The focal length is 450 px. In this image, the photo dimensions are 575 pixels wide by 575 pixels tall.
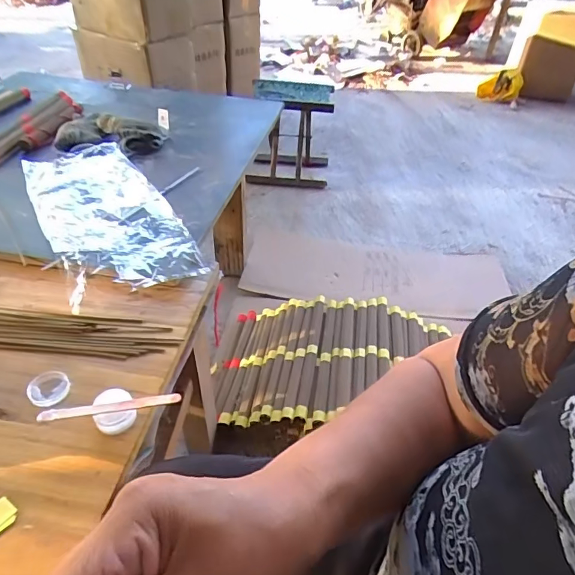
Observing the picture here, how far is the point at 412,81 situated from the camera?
8.208ft

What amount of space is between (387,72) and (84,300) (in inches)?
97.66

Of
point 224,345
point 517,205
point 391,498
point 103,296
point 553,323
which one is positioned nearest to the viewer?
point 553,323

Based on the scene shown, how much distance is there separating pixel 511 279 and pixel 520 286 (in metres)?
0.030

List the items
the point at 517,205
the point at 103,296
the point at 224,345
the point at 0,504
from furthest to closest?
the point at 517,205 > the point at 224,345 > the point at 103,296 > the point at 0,504

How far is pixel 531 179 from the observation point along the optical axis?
1.737 m

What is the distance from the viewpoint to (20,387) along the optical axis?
458mm

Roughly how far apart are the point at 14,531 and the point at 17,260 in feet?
1.162

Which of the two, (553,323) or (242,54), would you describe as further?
(242,54)

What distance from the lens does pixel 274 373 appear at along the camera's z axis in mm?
871

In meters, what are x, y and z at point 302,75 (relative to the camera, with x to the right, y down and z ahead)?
(0.081, -1.170, 2.488)

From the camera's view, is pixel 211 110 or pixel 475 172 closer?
pixel 211 110

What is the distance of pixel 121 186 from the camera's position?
0.712 meters

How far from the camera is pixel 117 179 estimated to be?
2.377 ft

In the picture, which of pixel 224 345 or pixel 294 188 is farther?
pixel 294 188

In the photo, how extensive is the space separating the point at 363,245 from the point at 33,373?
3.355 ft

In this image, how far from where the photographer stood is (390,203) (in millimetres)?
1533

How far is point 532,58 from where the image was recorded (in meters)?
2.207

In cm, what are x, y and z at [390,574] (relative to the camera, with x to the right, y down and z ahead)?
(5.4, 15.2, 23.9)

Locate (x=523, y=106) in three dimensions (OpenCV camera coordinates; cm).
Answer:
(121.6, -93.0, 232.4)

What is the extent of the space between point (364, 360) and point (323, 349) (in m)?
0.083

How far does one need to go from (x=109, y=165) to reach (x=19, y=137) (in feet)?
0.726

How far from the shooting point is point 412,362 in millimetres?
335
